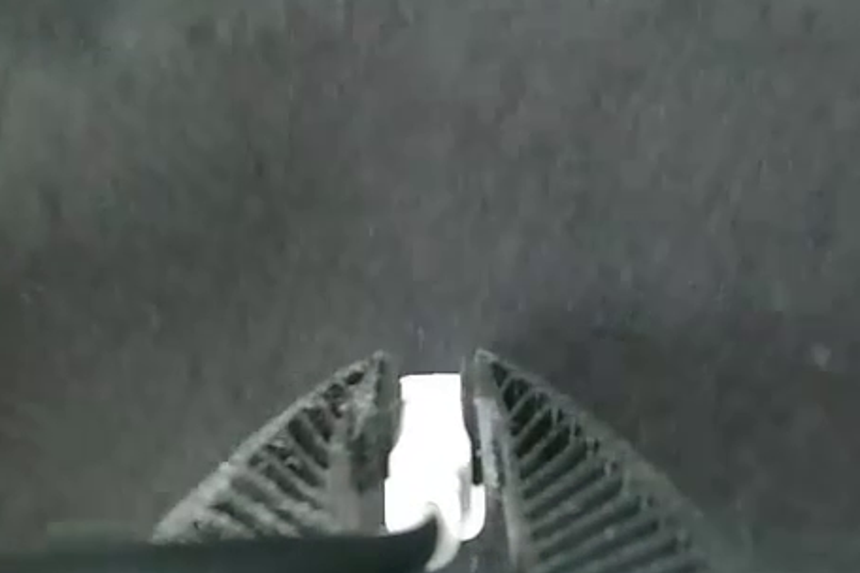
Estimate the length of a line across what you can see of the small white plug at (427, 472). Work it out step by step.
Real span ≈ 1.2 cm
Endpoints: (387, 472), (472, 472)
Span in pixels = 472 - 387 = 85 px
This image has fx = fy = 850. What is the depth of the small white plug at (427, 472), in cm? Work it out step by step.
Distance from the camera = focal length · real span / span in pixels = 850 · 1.2 / 85 = 12.0 cm
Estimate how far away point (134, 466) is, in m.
0.161
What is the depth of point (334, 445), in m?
0.107
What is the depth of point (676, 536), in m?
0.091
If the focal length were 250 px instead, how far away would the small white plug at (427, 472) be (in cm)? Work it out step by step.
Distance from the camera = focal length · real span / span in pixels = 250 · 1.2 / 85 = 3.5 cm
